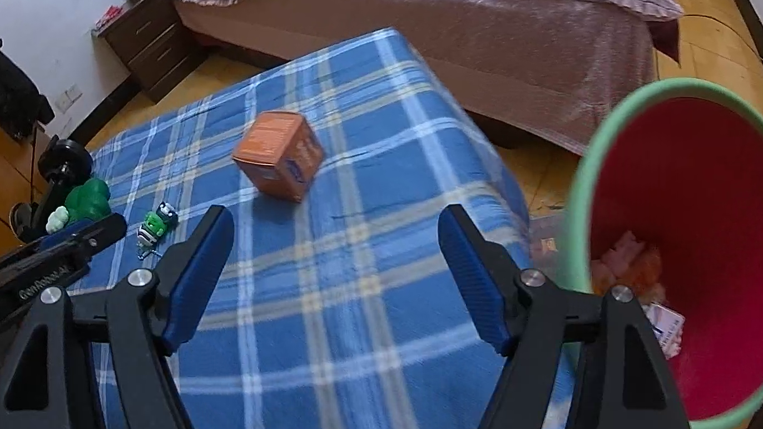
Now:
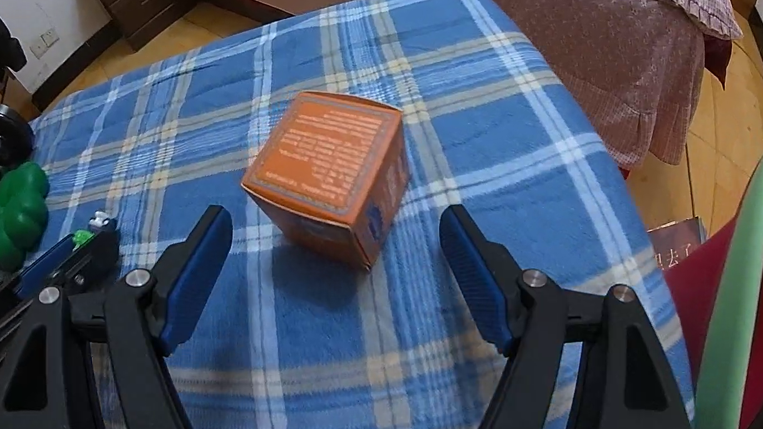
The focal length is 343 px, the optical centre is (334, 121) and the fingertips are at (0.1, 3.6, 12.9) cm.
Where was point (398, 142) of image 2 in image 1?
[304, 130]
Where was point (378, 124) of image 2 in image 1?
[291, 122]
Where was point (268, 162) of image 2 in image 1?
[244, 145]
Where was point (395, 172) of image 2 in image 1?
[305, 146]
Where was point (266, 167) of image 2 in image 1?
[243, 147]
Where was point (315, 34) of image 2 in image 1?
[282, 80]
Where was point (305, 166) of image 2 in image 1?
[260, 144]
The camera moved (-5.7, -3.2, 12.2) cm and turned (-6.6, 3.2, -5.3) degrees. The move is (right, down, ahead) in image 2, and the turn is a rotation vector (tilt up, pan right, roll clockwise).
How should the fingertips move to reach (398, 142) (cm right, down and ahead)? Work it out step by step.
In image 1: (304, 130)
Lens distortion: small
With the camera's turn undone = (304, 130) rotated by (6.6, -3.2, 5.3) degrees = (286, 87)
Shift in x = 286 - 398 = -112 px
Pixels from centre = 286 - 334 = -48 px
Depth = (focal length · move right - pixels from centre · move ahead) / shift = (343 · (-5.7) - (-48) · 12.2) / (-112) = (-1955.1 - (-585.6)) / (-112) = -1369.5 / (-112) = 12.2 cm
Right of the camera = (x - centre x) · depth / focal length = (398 - 334) · 12.2 / 343 = 2.3 cm
Down from the camera = (y - centre y) · depth / focal length = (142 - 121) · 12.2 / 343 = 0.7 cm
From the fingertips = (right, down, depth) - fingertips = (2.3, 0.7, 12.2) - (0.1, 3.6, 12.9) = (2.2, -2.9, -0.7) cm
Would closing now pinch that exact spot? no
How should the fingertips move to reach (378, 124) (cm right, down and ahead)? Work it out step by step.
In image 1: (291, 122)
Lens distortion: small
With the camera's turn undone = (291, 122) rotated by (6.6, -3.2, 5.3) degrees = (273, 77)
Shift in x = 273 - 378 = -105 px
Pixels from centre = 273 - 334 = -61 px
Depth = (focal length · move right - pixels from centre · move ahead) / shift = (343 · (-5.7) - (-61) · 12.2) / (-105) = (-1955.1 - (-744.2)) / (-105) = -1210.9 / (-105) = 11.5 cm
Right of the camera = (x - centre x) · depth / focal length = (378 - 334) · 11.5 / 343 = 1.5 cm
Down from the camera = (y - centre y) · depth / focal length = (124 - 121) · 11.5 / 343 = 0.1 cm
From the fingertips = (right, down, depth) - fingertips = (1.5, 0.1, 11.5) - (0.1, 3.6, 12.9) = (1.4, -3.5, -1.4) cm
Would closing now pinch that exact spot? no
